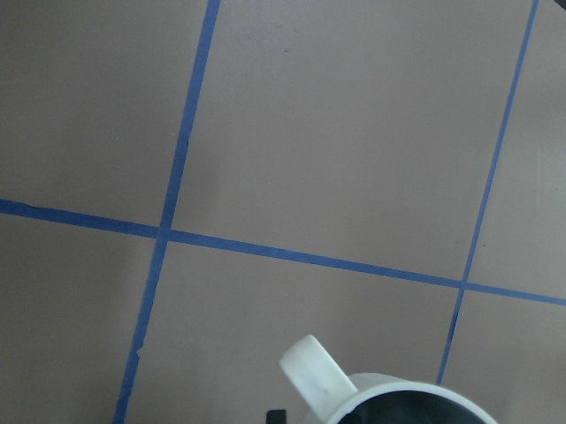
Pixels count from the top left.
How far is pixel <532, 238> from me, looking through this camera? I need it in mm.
595 mm
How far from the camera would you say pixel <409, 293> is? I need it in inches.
19.3 in
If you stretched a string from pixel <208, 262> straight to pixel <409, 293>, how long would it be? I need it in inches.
10.0 in
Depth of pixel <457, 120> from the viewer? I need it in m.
0.492 m
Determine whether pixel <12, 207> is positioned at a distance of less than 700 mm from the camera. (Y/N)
Y
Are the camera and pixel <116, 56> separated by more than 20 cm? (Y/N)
Y
